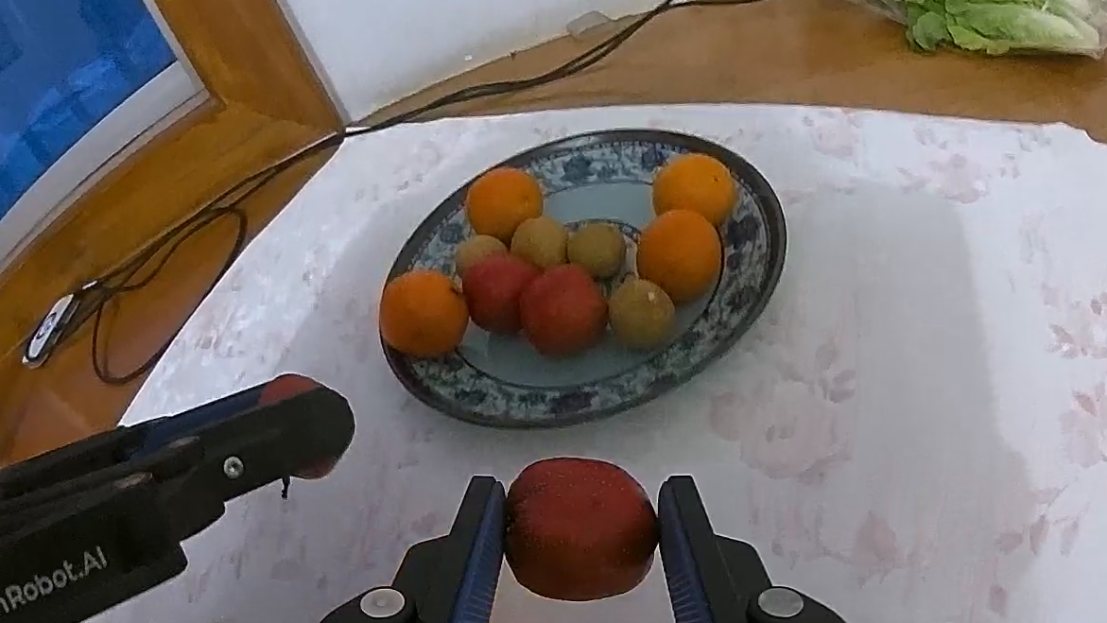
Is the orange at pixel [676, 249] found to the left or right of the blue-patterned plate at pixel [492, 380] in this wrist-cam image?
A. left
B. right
B
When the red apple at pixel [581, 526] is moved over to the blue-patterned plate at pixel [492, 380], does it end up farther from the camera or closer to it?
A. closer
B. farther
B
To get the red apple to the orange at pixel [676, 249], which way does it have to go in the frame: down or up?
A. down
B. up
B
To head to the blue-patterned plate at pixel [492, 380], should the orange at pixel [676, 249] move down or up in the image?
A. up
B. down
B
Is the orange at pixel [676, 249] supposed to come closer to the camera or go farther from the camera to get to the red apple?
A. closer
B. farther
A
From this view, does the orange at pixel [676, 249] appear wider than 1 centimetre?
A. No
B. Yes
B
